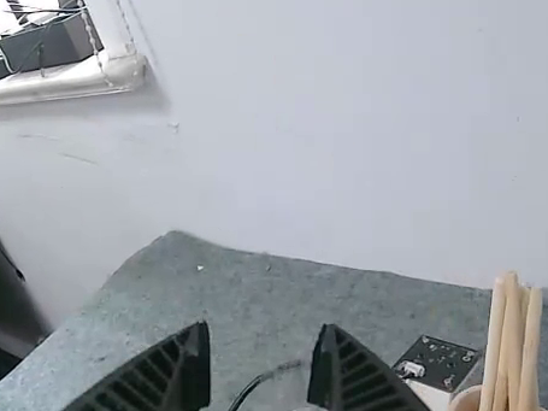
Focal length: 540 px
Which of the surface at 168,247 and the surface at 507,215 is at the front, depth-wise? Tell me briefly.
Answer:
That's the surface at 507,215.
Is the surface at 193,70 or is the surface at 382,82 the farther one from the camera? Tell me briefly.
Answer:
It's the surface at 193,70.
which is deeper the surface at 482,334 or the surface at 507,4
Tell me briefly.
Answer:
It's the surface at 482,334.
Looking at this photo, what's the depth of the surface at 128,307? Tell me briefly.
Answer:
Its depth is about 0.685 m.
